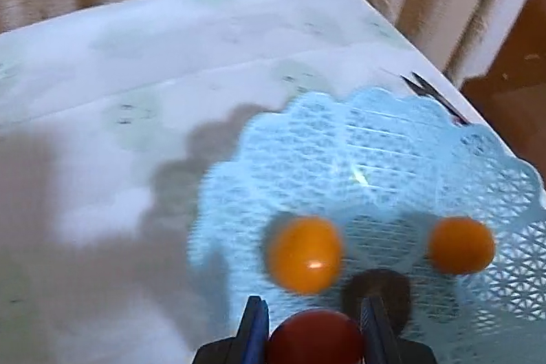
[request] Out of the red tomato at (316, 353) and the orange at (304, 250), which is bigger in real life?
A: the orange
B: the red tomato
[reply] A
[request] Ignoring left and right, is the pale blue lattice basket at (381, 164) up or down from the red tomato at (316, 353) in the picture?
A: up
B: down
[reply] A
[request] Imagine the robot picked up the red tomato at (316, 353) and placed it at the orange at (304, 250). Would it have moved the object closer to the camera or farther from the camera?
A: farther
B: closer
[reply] A
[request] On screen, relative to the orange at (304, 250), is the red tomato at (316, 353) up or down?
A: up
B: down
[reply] B
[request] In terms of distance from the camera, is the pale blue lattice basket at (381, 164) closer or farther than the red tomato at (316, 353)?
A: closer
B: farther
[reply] B
